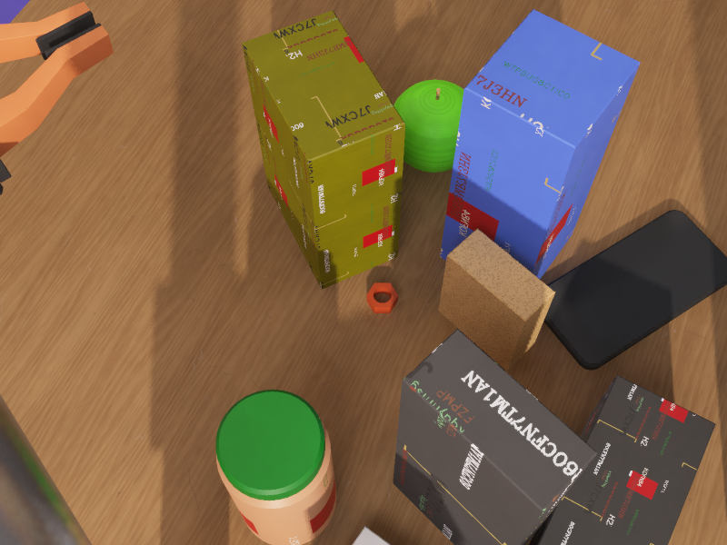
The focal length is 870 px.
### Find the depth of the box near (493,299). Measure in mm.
538 mm

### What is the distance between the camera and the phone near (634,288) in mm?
616 mm

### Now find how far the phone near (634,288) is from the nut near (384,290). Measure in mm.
177 mm

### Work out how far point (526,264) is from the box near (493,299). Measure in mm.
48 mm

